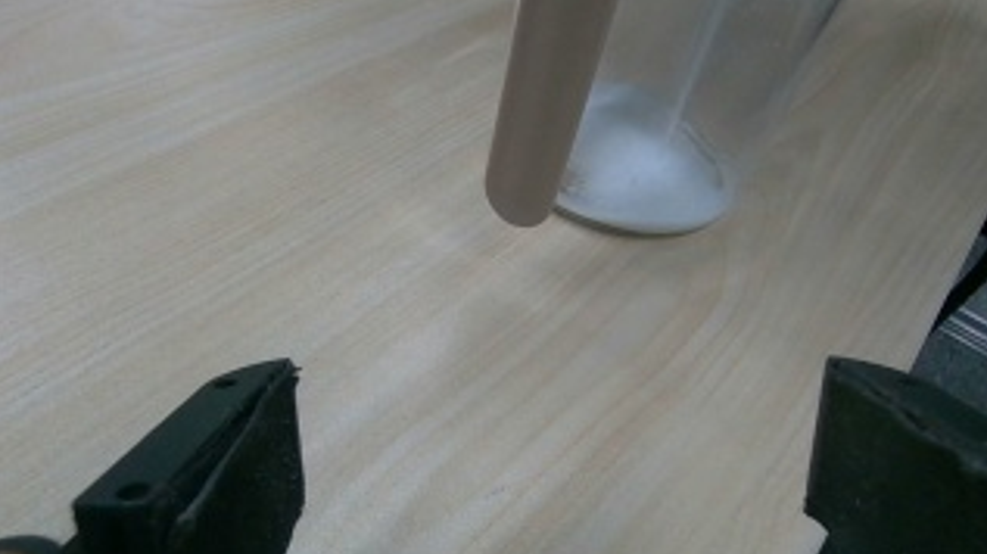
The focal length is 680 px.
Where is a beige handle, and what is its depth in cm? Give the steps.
Location: (533, 150)
Edges: (504, 78), (585, 103)
Size in the image = sqrt((585 - 504)^2 + (103 - 78)^2) = 85 px
Actual size ≈ 1.7 cm
Depth = focal length * actual size / size in the image = 680 * 1.7 / 85 = 13.6 cm
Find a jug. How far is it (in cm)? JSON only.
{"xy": [652, 54], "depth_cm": 15.0}
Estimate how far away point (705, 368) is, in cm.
16.7
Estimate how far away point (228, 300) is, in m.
0.158
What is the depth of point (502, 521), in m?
0.134
